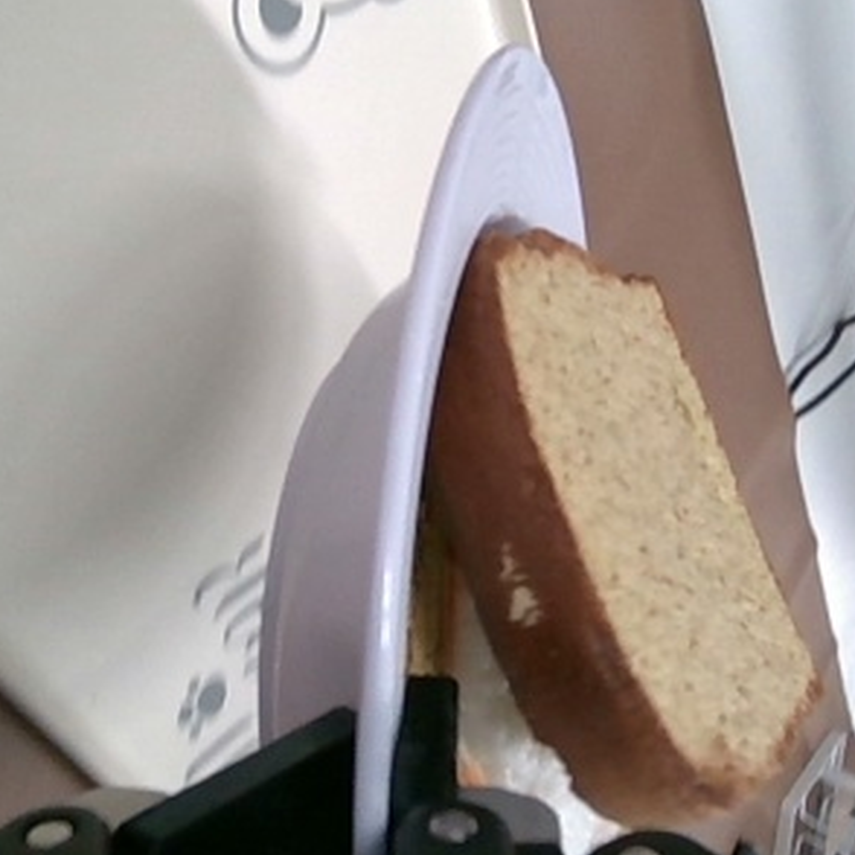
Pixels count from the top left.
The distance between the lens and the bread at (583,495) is 17 centimetres.
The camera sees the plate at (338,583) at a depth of 16 centimetres.
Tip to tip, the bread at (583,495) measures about 9 centimetres.
